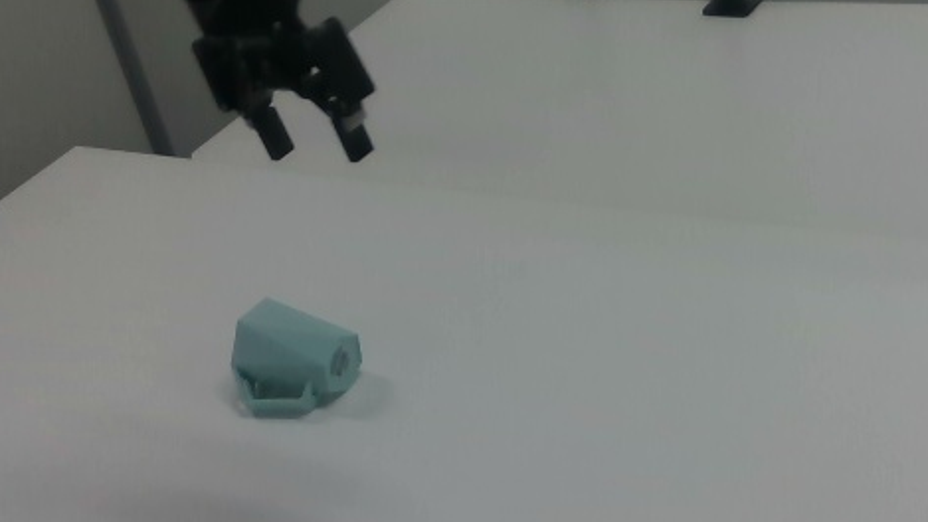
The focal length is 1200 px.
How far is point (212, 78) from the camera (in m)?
0.91
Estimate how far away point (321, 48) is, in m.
0.82
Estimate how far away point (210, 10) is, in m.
0.82
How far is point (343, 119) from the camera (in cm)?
85.4
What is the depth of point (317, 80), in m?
0.85
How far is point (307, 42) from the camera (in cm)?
81.7
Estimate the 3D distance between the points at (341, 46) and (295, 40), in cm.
3.3
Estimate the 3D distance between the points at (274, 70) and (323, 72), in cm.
4.5
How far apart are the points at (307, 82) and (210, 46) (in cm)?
10.2
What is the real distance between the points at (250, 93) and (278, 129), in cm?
4.5
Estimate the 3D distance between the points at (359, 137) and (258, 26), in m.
0.10
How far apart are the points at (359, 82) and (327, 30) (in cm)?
4.2
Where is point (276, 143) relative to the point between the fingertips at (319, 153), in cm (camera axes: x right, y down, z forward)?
-3.8, -1.0, 2.0
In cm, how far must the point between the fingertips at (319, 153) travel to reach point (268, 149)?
4.6
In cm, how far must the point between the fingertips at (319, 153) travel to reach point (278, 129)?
4.7
